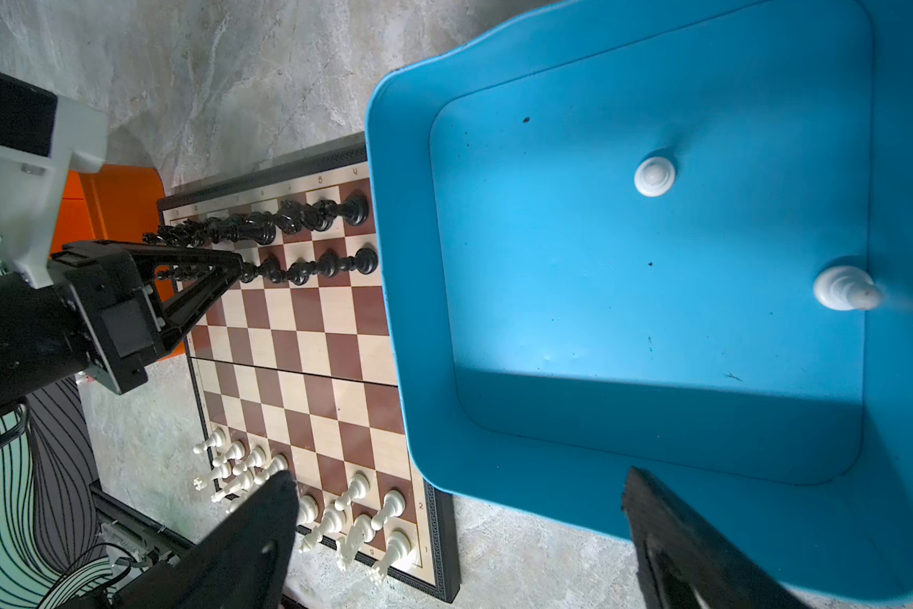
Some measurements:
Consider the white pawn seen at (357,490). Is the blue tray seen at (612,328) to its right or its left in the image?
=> right
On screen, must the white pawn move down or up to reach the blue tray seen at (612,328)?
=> up
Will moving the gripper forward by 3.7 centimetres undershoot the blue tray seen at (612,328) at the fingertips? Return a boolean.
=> true
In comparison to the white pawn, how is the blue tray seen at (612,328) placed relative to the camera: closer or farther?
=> closer
